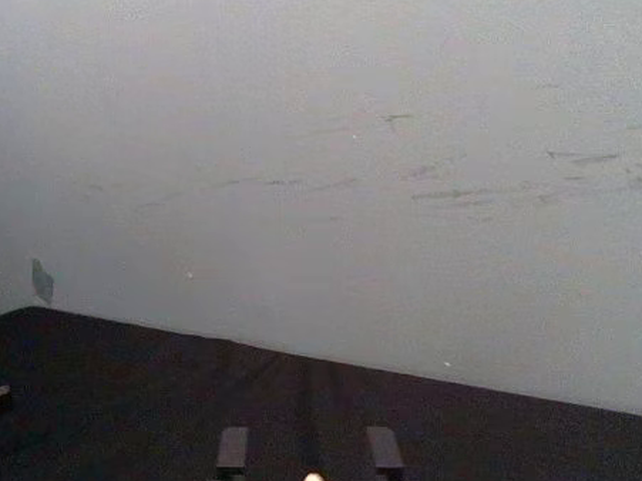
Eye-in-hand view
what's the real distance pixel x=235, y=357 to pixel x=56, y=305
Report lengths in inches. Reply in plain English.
Going straight from pixel x=235, y=357 to pixel x=56, y=305 covers 15.6 in.
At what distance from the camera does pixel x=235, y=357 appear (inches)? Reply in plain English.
The distance from the camera to pixel x=235, y=357 is 22.4 in.
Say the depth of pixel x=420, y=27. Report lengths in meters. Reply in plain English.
The distance from the camera to pixel x=420, y=27 is 0.380 m.
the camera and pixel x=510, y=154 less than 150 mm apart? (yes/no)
no
